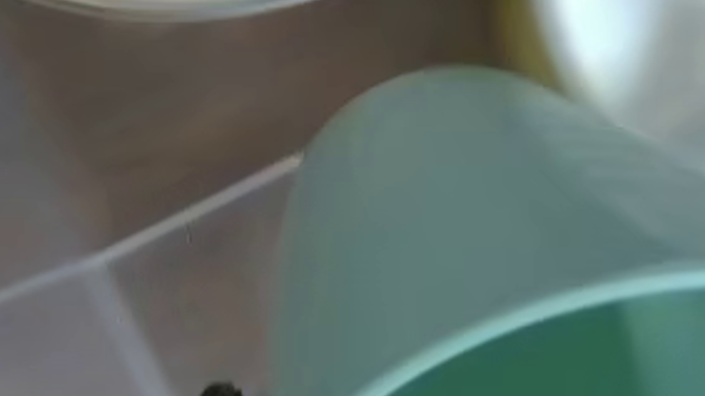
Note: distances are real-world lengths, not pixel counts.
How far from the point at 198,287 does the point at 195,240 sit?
0.55 inches

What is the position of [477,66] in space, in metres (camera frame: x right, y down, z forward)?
(0.036, -0.039, 0.242)

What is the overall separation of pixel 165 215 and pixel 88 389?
2.22 inches

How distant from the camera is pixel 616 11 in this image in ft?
0.761

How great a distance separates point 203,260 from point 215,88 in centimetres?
5.1

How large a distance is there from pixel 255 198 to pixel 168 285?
3.6 centimetres

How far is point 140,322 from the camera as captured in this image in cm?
23.7

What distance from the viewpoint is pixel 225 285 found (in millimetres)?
239

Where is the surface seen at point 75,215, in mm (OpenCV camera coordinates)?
(-82, 5, 232)

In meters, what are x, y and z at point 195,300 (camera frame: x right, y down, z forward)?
(-0.047, 0.030, 0.239)

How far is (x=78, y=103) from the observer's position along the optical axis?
230 mm

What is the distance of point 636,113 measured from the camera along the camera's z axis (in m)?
0.231

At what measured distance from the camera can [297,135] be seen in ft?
0.784

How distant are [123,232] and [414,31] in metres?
0.105

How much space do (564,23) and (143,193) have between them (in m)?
0.125

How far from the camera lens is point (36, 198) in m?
0.230

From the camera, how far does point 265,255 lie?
0.789ft

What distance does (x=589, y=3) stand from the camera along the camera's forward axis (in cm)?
22.5
